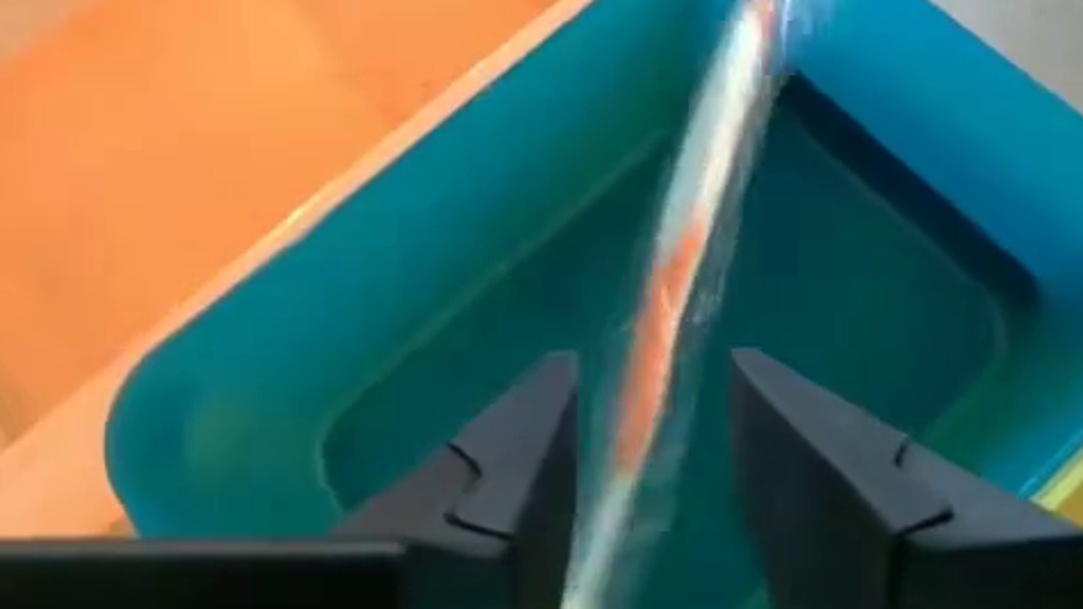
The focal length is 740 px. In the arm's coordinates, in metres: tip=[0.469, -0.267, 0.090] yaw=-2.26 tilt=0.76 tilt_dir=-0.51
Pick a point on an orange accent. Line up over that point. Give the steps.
Orange accent: pixel (655, 340)
Spot straight below the gripper: (692, 449)
Gap right in the image ~ -0.006 m
Gap up in the image ~ 0.020 m
Image right, in the arm's axes = (cos(yaw), sin(yaw)) = (cos(-2.26), sin(-2.26)) = (-0.636, -0.772)
Image up, in the arm's axes = (-sin(yaw), cos(yaw)) = (0.772, -0.636)
Move = gap right * image right + gap up * image up = -0.006 * (-0.636, -0.772) + 0.020 * (0.772, -0.636) = (0.019, -0.008) m
New position = tip + move = (0.469, -0.267) + (0.019, -0.008) = (0.488, -0.275) m
Distance to move = sqrt(0.019**2 + (-0.008)**2) = 0.021 m
Already lined up (within 0.02 m)? 0.021 >= 0.02, so no
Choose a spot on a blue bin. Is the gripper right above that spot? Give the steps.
Blue bin: pixel (1036, 229)
Spot straight below the gripper: (692, 449)
Gap right in the image ~ 0.082 m
Gap up in the image ~ 0.044 m
Image right, in the arm's axes = (cos(yaw), sin(yaw)) = (cos(-2.26), sin(-2.26)) = (-0.636, -0.772)
Image up, in the arm's axes = (-sin(yaw), cos(yaw)) = (0.772, -0.636)
Move = gap right * image right + gap up * image up = 0.082 * (-0.636, -0.772) + 0.044 * (0.772, -0.636) = (-0.018, -0.091) m
New position = tip + move = (0.469, -0.267) + (-0.018, -0.091) = (0.451, -0.358) m
Distance to move = sqrt((-0.018)**2 + (-0.091)**2) = 0.093 m
Lined up (within 0.02 m)? 0.093 >= 0.02, so no
